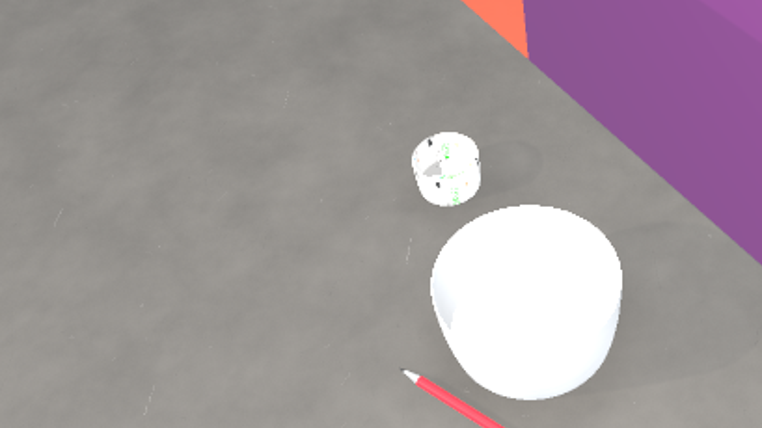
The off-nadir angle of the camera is 41°.
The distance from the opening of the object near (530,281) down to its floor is 5.7 cm.
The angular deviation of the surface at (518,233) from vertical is 6°.
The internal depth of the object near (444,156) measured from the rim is 2.8 cm.
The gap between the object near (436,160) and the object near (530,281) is 6.9 cm.
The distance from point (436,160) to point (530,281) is 14.8 cm.
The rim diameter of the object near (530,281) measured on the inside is 12.6 cm.
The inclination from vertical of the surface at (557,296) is 90°.
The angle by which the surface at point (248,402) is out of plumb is 90°.
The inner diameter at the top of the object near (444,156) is 5.0 cm.
